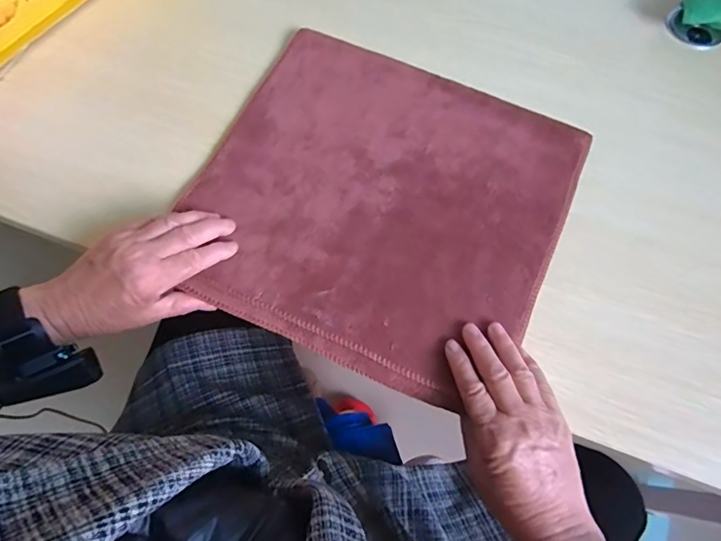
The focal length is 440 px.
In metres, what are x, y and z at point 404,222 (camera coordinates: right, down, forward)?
(0.041, -0.045, 0.416)

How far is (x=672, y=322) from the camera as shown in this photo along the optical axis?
39.8cm

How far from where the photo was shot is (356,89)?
0.474 metres

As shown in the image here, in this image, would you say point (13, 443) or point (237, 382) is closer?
point (13, 443)

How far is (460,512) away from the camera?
46.9 centimetres

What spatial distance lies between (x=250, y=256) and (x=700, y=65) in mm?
570

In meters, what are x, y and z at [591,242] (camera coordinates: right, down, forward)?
(0.216, -0.026, 0.418)

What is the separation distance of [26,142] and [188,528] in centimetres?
44.1

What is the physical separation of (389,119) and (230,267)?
0.726ft

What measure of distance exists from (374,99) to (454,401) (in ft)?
1.024

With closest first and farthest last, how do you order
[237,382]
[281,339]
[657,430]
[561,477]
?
1. [561,477]
2. [657,430]
3. [237,382]
4. [281,339]

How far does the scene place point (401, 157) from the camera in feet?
1.449

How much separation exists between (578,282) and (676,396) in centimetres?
12.0

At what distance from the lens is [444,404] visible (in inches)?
14.16

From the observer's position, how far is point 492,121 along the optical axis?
1.522 feet

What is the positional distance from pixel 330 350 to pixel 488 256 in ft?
0.544

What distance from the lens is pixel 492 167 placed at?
1.450 ft

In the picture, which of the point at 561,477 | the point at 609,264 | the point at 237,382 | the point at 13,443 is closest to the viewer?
the point at 13,443

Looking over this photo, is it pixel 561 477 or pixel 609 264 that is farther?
pixel 609 264

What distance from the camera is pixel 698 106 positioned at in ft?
1.659

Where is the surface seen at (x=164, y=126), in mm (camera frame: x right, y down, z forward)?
(-211, -155, 476)

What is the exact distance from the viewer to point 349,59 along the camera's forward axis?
495mm
